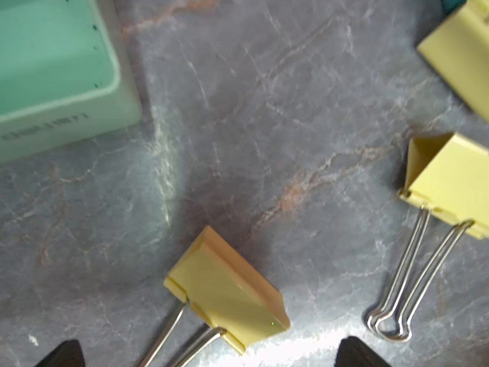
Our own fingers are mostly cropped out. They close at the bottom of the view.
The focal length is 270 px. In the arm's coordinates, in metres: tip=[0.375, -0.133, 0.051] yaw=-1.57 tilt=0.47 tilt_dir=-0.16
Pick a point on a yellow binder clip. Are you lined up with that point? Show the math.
Yellow binder clip: pixel (214, 282)
Where the gripper would land: (205, 314)
Offset right in the image: about 0.003 m
Offset up in the image: about 0.017 m
Image right, in the arm's axes = (cos(yaw), sin(yaw)) = (cos(-1.57), sin(-1.57)) = (0.001, -1.000)
Image up, in the arm's axes = (-sin(yaw), cos(yaw)) = (1.000, 0.001)
Move = offset right * image right + offset up * image up = 0.003 * (0.001, -1.000) + 0.017 * (1.000, 0.001) = (0.017, -0.003) m
Goal = tip + move = (0.375, -0.133) + (0.017, -0.003) = (0.392, -0.136) m
Distance to move = sqrt(0.017^2 + (-0.003)^2) = 0.017 m
Lined up (within 0.02 m)? 0.017 < 0.02, so yes
